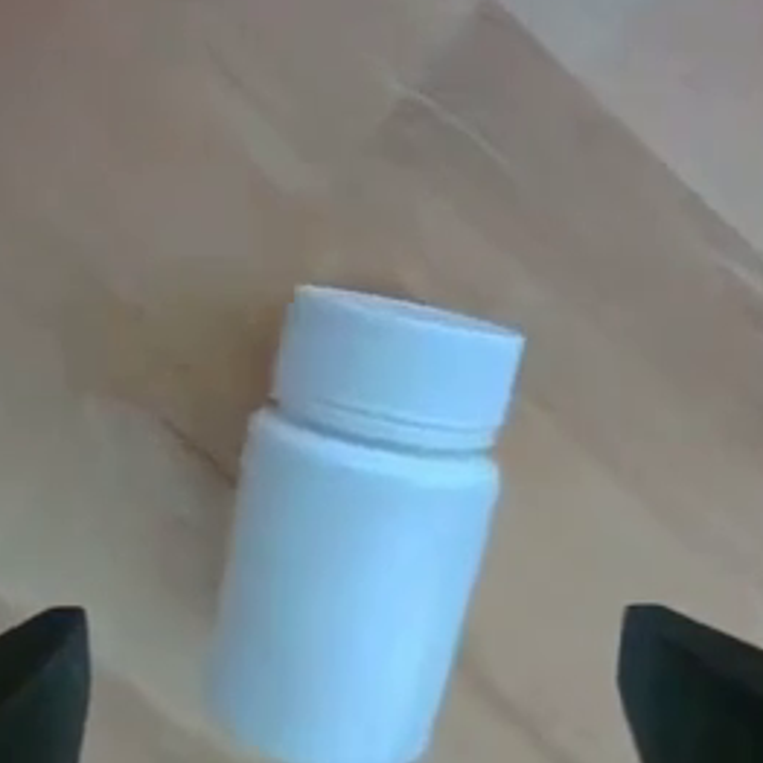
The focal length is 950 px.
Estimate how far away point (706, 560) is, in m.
0.18
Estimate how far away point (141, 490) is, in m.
0.17
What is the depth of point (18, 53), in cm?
15.1
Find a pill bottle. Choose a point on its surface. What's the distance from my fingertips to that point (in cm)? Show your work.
Where the fingertips would meet: pixel (379, 657), depth ≈ 10.9 cm
Pill bottle: pixel (356, 531), depth ≈ 13.6 cm
Ahead = object depth - fingertip depth = 13.6 - 10.9 = 2.7 cm
Right of the fingertips ≈ -0.1 cm
Down from the fingertips ≈ -1.3 cm
Distance = √(ahead² + right² + down²) = √(2.7² + (-0.1)² + (-1.3)²) = 3.0 cm
